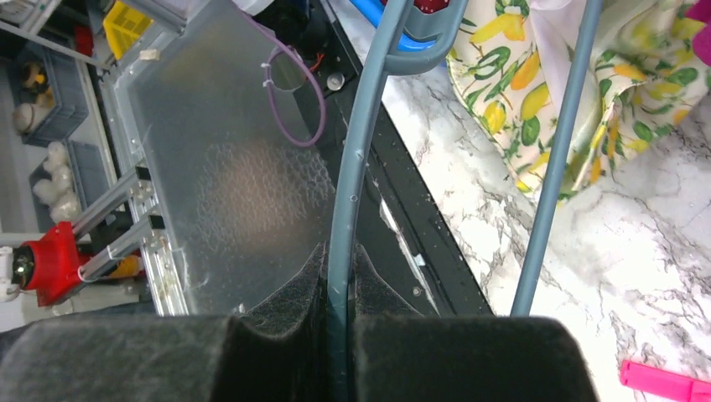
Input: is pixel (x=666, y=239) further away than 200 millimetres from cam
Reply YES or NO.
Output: YES
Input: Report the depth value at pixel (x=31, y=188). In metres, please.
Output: 2.058 metres
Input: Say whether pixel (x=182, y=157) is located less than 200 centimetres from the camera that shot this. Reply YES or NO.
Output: YES
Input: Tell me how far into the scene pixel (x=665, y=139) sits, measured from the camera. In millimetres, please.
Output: 382 millimetres
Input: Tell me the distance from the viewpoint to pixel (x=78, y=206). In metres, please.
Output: 1.836 metres
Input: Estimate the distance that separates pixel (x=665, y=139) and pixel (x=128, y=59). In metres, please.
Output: 1.002 metres
